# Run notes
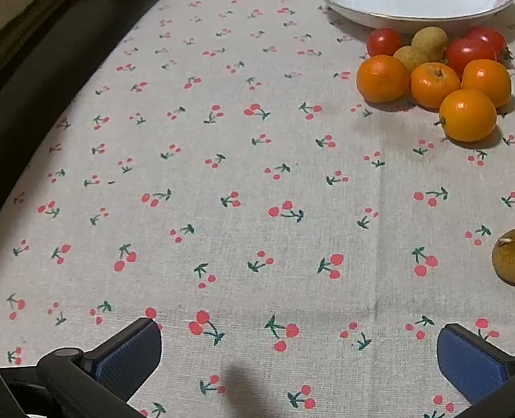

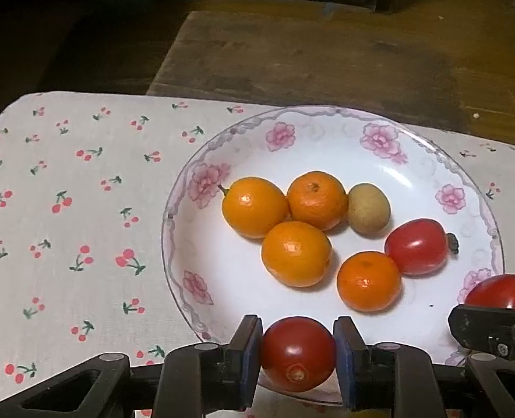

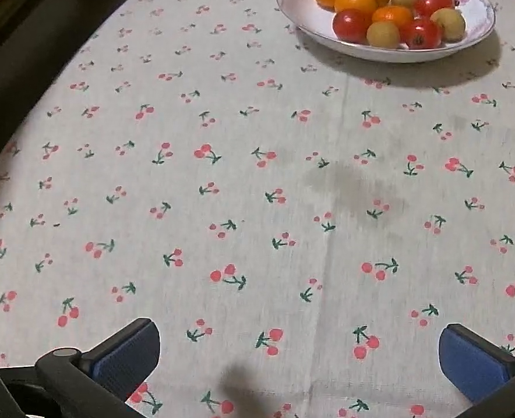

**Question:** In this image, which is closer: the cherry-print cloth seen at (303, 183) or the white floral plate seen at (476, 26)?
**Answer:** The cherry-print cloth.

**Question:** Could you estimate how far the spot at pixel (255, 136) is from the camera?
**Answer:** Approx. 28.5 centimeters.

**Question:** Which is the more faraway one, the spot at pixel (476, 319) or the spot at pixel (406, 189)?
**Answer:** The spot at pixel (406, 189).

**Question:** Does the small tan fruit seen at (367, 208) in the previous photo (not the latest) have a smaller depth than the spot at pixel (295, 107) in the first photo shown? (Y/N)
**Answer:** Y.

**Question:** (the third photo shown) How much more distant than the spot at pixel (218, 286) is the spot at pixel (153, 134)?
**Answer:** Approx. 6.9 centimeters.

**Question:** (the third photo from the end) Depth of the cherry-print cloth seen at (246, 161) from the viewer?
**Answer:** Approx. 26.8 centimeters.

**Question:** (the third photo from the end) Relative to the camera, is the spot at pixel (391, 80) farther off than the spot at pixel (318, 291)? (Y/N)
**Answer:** Y.

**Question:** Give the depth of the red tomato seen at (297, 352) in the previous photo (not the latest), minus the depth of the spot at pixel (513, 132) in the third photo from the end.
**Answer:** -10.5 centimeters.

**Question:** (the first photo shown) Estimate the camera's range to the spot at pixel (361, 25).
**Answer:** Approx. 34.5 centimeters.

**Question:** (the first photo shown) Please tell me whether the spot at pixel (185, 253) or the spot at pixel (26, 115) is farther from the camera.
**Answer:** The spot at pixel (26, 115).

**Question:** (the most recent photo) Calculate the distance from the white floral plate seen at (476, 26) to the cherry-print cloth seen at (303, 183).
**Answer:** Approx. 21.0 centimeters.

